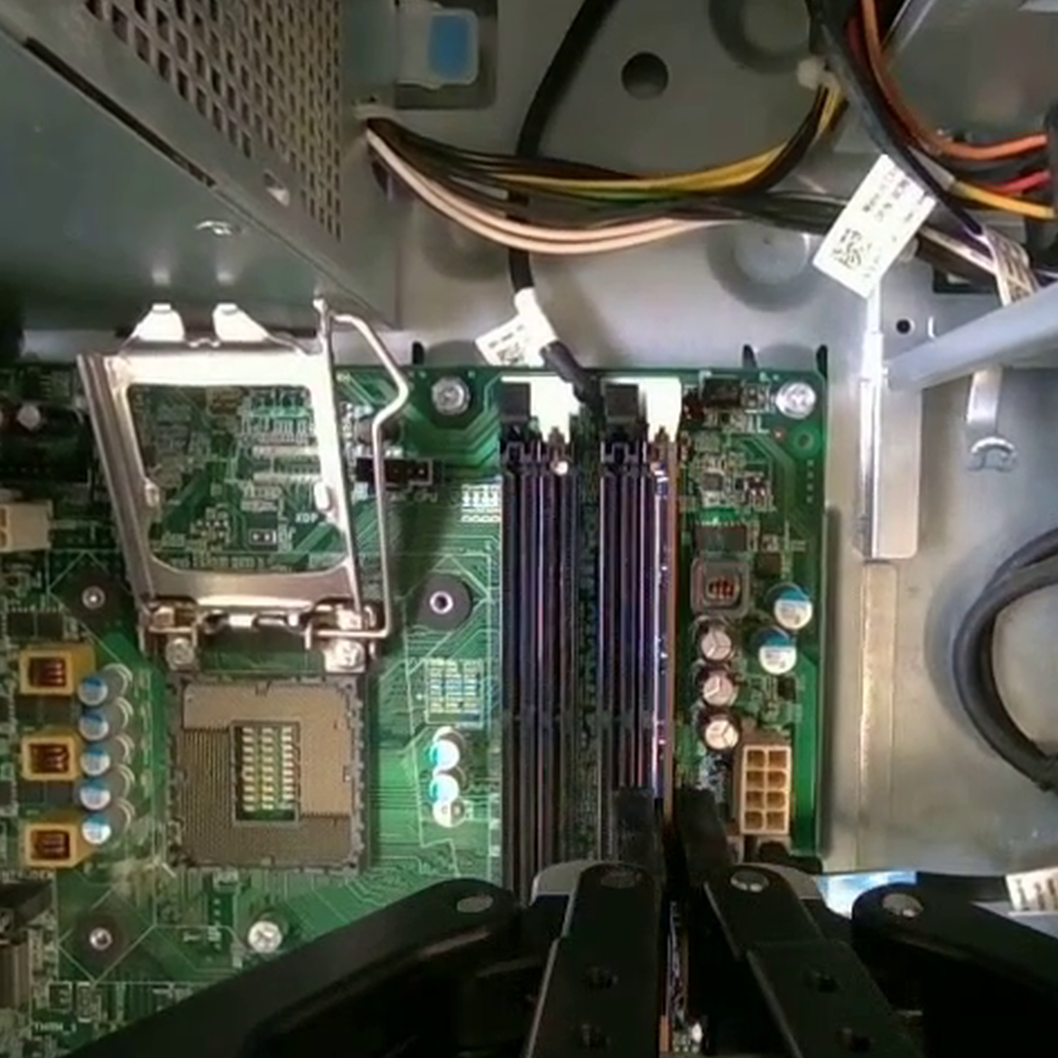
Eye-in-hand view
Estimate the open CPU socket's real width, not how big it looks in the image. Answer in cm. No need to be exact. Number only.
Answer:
4
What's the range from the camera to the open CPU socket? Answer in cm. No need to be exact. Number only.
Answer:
19
